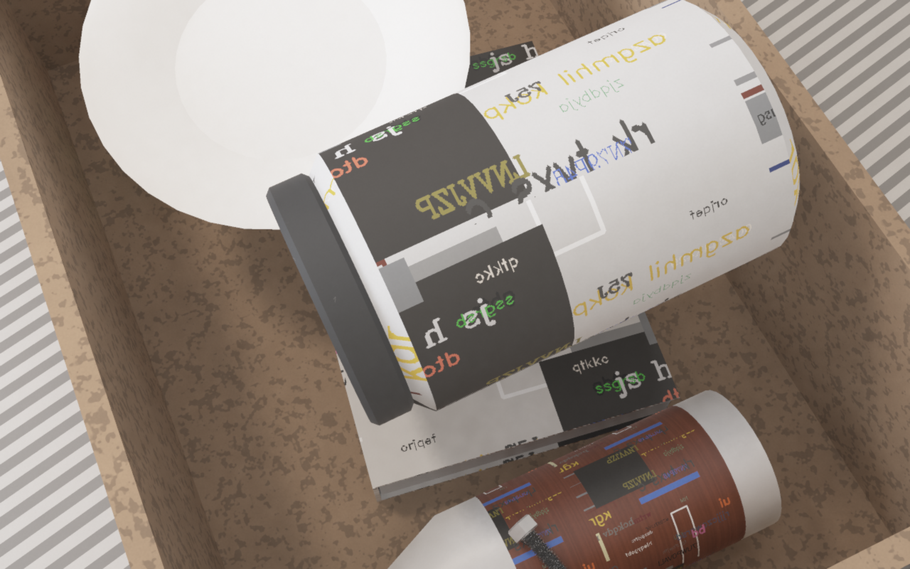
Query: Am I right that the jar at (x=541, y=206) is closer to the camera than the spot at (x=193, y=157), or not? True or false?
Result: true
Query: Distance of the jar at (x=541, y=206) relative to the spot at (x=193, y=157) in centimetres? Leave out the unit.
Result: 16.1
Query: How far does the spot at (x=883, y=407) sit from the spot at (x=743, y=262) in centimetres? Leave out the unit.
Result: 9.3
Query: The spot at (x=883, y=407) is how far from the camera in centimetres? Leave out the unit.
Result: 37.3
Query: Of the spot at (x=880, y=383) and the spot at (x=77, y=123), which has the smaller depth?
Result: spot at (x=880, y=383)
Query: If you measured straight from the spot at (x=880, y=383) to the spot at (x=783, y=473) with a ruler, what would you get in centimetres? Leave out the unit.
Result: 6.6
